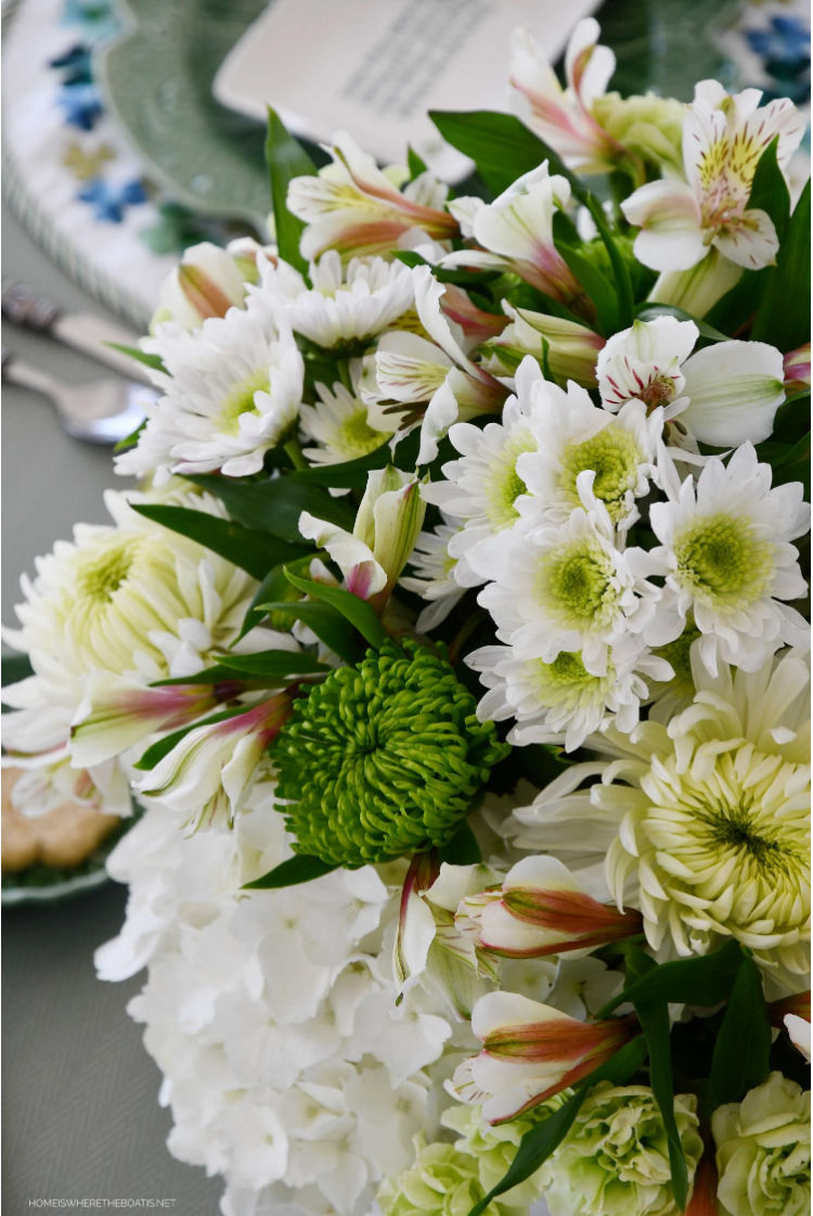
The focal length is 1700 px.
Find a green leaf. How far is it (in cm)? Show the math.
Pixel: (224, 538)
Edge pixels: (131, 503), (305, 555)
Size in the image = sqrt((305 - 131)**2 + (555 - 503)**2) = 182 px
Actual size ~ 5.6 cm
Distance = focal length * actual size / size in the image = 1700 * 5.6 / 182 = 52.3 cm
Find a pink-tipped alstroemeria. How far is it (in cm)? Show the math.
Pixel: (714, 184)
Edge pixels: (656, 297), (761, 94)
Size in the image = sqrt((761 - 656)**2 + (297 - 94)**2) = 229 px
Actual size ~ 6.5 cm
Distance = focal length * actual size / size in the image = 1700 * 6.5 / 229 = 48.3 cm
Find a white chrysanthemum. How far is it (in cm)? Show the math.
Pixel: (702, 817)
Edge pixels: (683, 954), (724, 669)
Size in the image = sqrt((724 - 683)**2 + (954 - 669)**2) = 288 px
Actual size ~ 7.7 cm
Distance = focal length * actual size / size in the image = 1700 * 7.7 / 288 = 45.5 cm
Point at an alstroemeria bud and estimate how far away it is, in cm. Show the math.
Pixel: (543, 914)
Edge pixels: (459, 910), (641, 920)
Size in the image = sqrt((641 - 459)**2 + (920 - 910)**2) = 182 px
Actual size ~ 4.8 cm
Distance = focal length * actual size / size in the image = 1700 * 4.8 / 182 = 44.8 cm
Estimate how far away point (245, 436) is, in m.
0.490
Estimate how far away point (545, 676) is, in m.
0.449
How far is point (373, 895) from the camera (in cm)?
48.6
